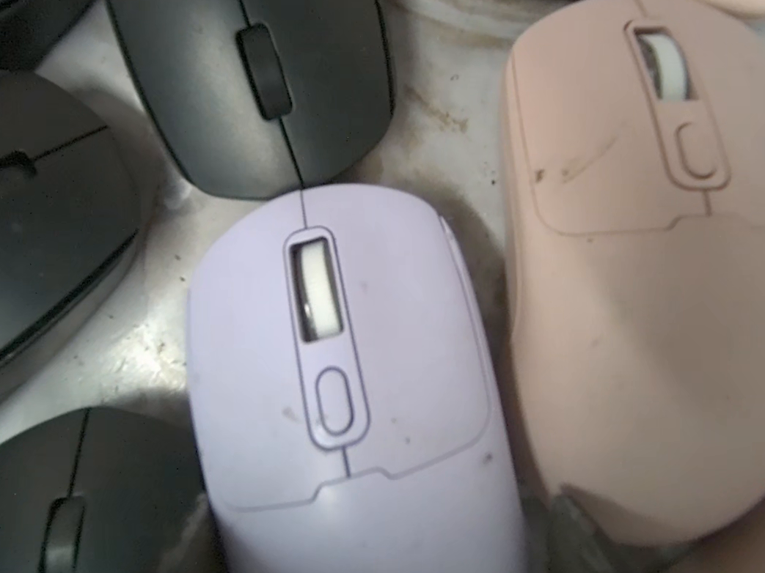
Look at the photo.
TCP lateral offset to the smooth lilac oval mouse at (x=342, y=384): 0.9 cm left
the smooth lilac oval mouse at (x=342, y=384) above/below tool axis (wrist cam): 3.0 cm up
